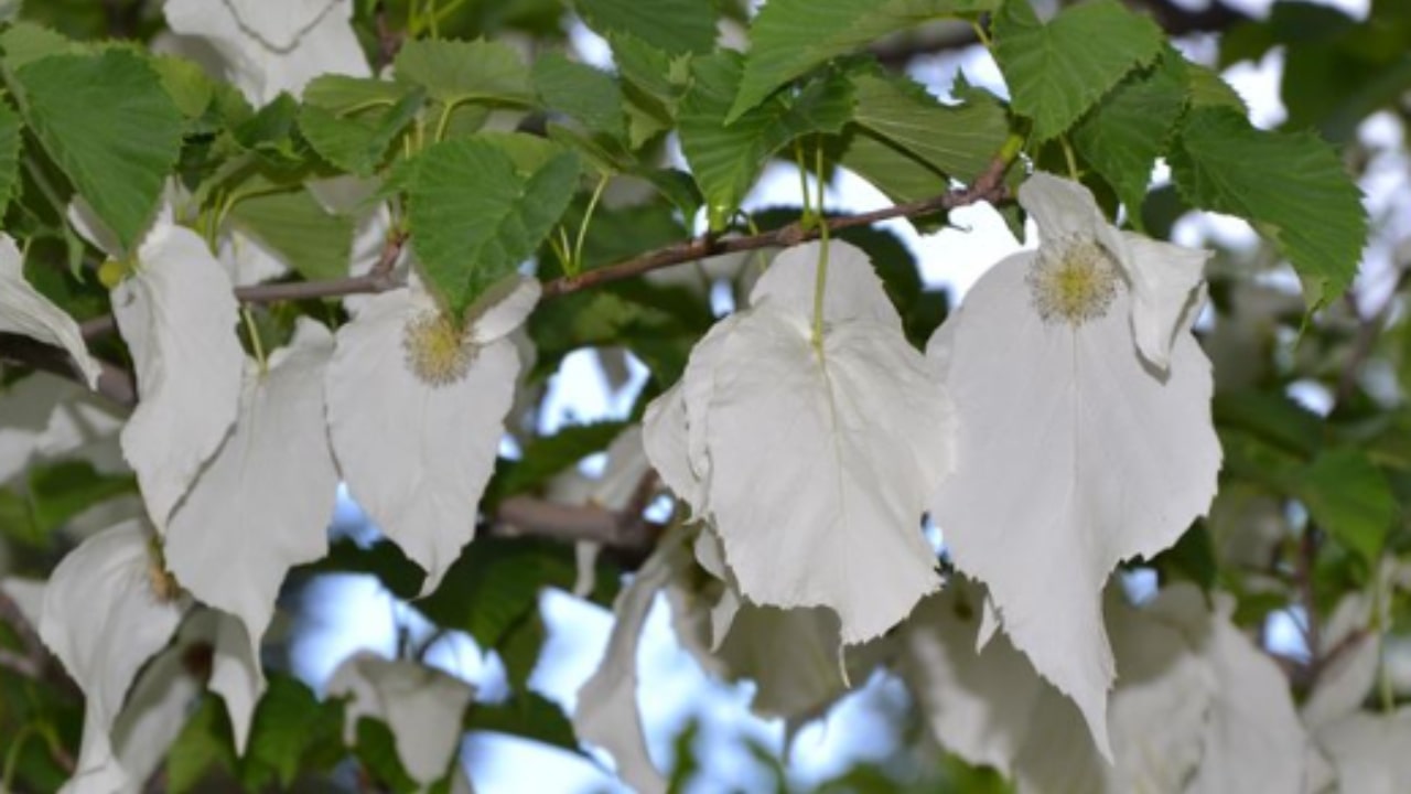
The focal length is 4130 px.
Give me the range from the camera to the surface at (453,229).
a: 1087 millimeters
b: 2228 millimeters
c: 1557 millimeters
a
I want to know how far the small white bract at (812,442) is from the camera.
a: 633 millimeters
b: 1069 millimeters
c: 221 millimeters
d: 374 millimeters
b
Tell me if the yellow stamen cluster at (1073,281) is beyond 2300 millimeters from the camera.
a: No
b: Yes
a
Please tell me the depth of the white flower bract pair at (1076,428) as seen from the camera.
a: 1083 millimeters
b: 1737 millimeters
a
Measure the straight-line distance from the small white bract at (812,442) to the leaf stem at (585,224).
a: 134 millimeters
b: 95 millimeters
b
